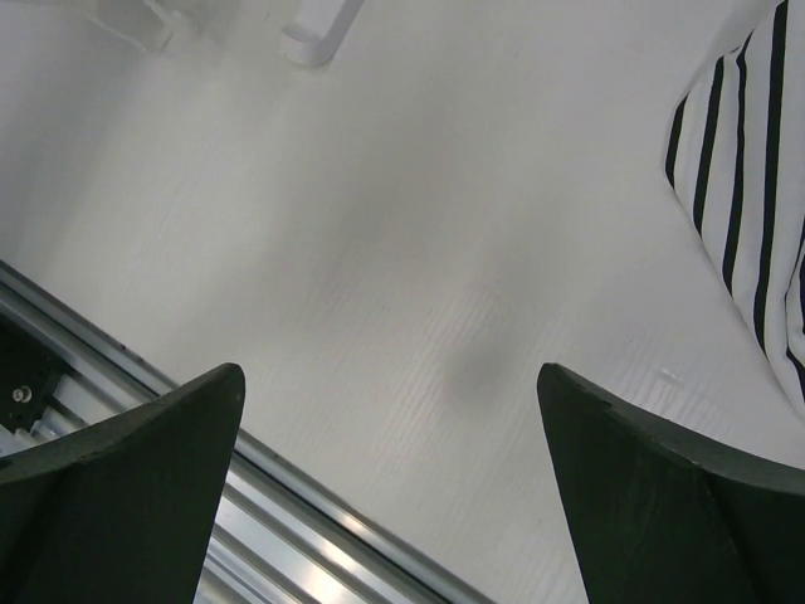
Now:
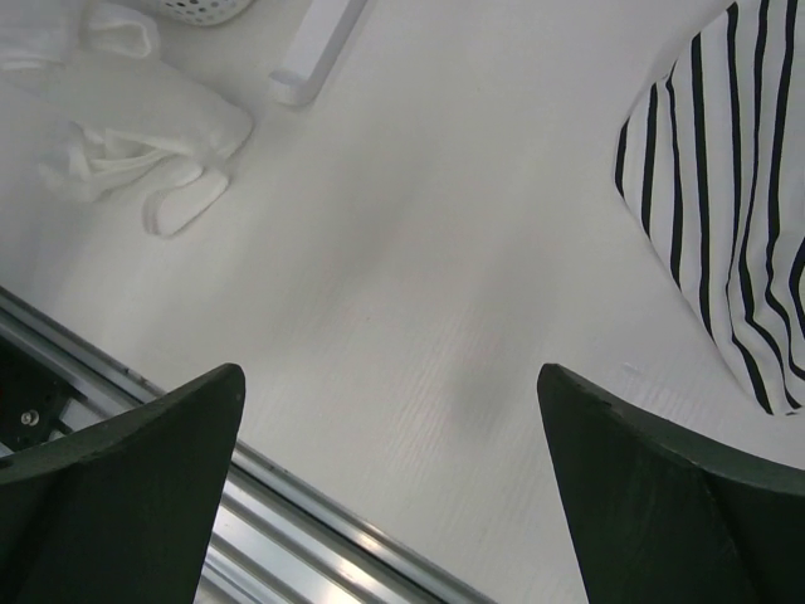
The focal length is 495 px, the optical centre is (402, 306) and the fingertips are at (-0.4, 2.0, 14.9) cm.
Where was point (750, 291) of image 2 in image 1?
out of view
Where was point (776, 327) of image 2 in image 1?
out of view
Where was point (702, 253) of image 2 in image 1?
[762, 257]
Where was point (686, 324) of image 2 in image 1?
[734, 331]
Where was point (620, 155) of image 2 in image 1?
[673, 139]
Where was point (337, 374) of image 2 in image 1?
[345, 362]
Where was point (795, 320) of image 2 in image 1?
out of view
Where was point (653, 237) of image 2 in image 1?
[704, 234]
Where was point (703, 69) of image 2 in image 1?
[787, 44]
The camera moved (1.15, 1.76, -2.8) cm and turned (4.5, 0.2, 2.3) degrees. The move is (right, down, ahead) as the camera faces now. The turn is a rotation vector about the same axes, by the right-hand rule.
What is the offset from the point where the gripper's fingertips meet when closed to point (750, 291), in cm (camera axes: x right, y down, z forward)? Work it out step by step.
Match in image 1: out of view, so can't triangulate
Depth ≈ 28.3 cm
Right of the camera ≈ 20.2 cm
Down from the camera ≈ -0.9 cm
Offset = (right, down, depth) - fingertips = (20.2, -0.9, 28.3) - (-0.4, 2.0, 14.9) = (20.6, -2.9, 13.4) cm
If I closed now, would that point be between the fingertips? no
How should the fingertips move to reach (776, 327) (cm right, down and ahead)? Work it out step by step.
Match in image 1: out of view, so can't triangulate
Depth ≈ 26.8 cm
Right of the camera ≈ 20.6 cm
Down from the camera ≈ 1.2 cm
Offset = (right, down, depth) - fingertips = (20.6, 1.2, 26.8) - (-0.4, 2.0, 14.9) = (21.0, -0.8, 11.9) cm
If I closed now, would that point be between the fingertips? no
